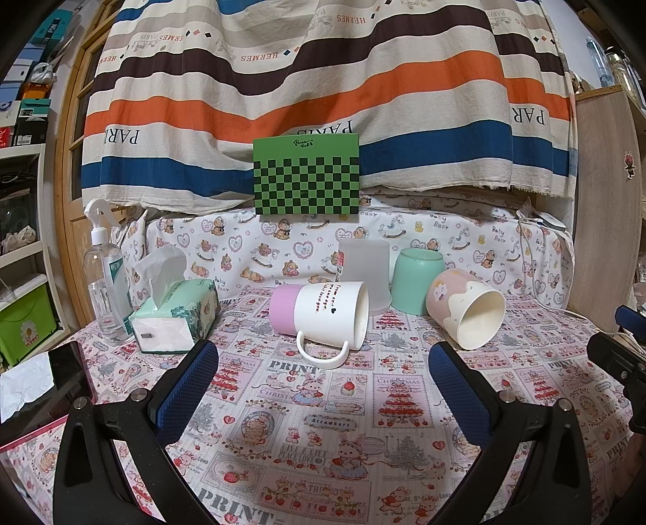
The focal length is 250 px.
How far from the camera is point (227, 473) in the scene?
124 millimetres

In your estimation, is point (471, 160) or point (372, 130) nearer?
point (471, 160)

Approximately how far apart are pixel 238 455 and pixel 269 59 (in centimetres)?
67.4

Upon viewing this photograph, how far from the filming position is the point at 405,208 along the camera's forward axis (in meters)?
0.488

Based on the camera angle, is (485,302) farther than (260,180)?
No

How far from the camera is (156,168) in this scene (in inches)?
15.71

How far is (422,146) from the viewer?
1.253 ft

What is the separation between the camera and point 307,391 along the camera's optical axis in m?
0.219

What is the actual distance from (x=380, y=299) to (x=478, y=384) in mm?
310

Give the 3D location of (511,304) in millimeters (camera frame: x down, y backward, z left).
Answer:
(68, -374, -368)

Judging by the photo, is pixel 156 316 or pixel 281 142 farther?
pixel 281 142

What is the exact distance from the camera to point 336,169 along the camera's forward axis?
1.209 feet

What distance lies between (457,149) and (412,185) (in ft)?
0.374

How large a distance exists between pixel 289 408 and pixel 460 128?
19.01 inches

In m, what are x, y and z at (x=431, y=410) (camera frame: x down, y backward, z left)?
(0.128, -0.184, -0.100)

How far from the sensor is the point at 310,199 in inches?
15.42

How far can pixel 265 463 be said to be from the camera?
13.8 centimetres

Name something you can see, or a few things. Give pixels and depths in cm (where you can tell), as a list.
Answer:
- phone (66, 378)
- spray bottle (103, 275)
- green checkered box (307, 180): 38.0 cm
- tissue pack (176, 319): 25.4 cm
- pink cloud-pattern cup (468, 313)
- frosted cup (365, 271): 37.3 cm
